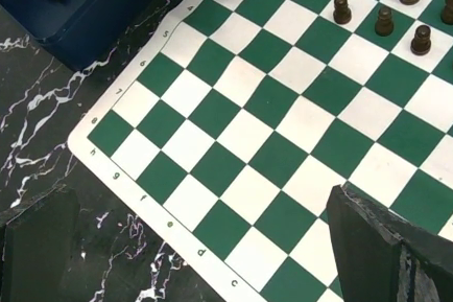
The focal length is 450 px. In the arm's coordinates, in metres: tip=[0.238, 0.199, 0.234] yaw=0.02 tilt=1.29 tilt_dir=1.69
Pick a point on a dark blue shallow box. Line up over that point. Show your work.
Dark blue shallow box: pixel (76, 23)
Spot straight below the gripper: (303, 271)
Error right in the picture ~ -0.190 m
Error up in the picture ~ 0.232 m
Picture right, in the arm's axes = (cos(yaw), sin(yaw)) = (cos(0.02), sin(0.02)) = (1.000, 0.020)
Picture up, in the arm's axes = (-sin(yaw), cos(yaw)) = (-0.020, 1.000)
Move = error right * picture right + error up * picture up = -0.190 * (1.000, 0.020) + 0.232 * (-0.020, 1.000) = (-0.195, 0.228) m
New position = tip + move = (0.238, 0.199) + (-0.195, 0.228) = (0.043, 0.427) m
Distance to move = sqrt((-0.195)**2 + 0.228**2) = 0.300 m
Lined up to begin with (within 0.02 m)? 0.300 >= 0.02, so no
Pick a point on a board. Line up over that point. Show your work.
Board: pixel (269, 106)
Spot straight below the gripper: (303, 271)
Error right in the picture ~ -0.017 m
Error up in the picture ~ 0.138 m
Picture right, in the arm's axes = (cos(yaw), sin(yaw)) = (cos(0.02), sin(0.02)) = (1.000, 0.020)
Picture up, in the arm's axes = (-sin(yaw), cos(yaw)) = (-0.020, 1.000)
Move = error right * picture right + error up * picture up = -0.017 * (1.000, 0.020) + 0.138 * (-0.020, 1.000) = (-0.020, 0.138) m
New position = tip + move = (0.238, 0.199) + (-0.020, 0.138) = (0.218, 0.337) m
Distance to move = sqrt((-0.020)**2 + 0.138**2) = 0.139 m
Lined up to begin with (within 0.02 m)? 0.139 >= 0.02, so no
